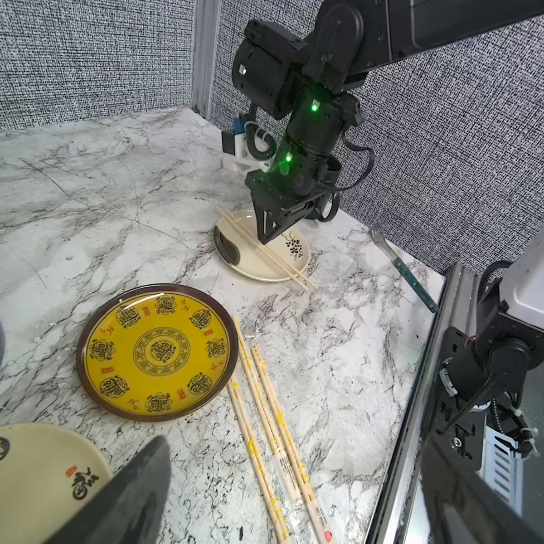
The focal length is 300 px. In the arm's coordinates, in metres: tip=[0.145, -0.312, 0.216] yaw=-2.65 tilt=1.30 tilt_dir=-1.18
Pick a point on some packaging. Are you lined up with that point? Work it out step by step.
Packaging: at (288, 470)
Going straight down, the gripper lands: below the picture
Error right in the picture ≈ 0.065 m
Error up in the picture ≈ 0.055 m
Picture right, in the arm's axes = (cos(yaw), sin(yaw)) = (cos(-2.65), sin(-2.65)) = (-0.882, -0.472)
Picture up, in the arm's axes = (-sin(yaw), cos(yaw)) = (0.472, -0.882)
Move = error right × picture right + error up × picture up = 0.065 × (-0.882, -0.472) + 0.055 × (0.472, -0.882) = (-0.031, -0.079) m
Goal = tip + move = (0.145, -0.312) + (-0.031, -0.079) = (0.114, -0.391) m
Length of the move = √((-0.031)² + (-0.079)²) = 0.085 m
Lined up (within 0.02 m)? 0.085 ≥ 0.02, so no
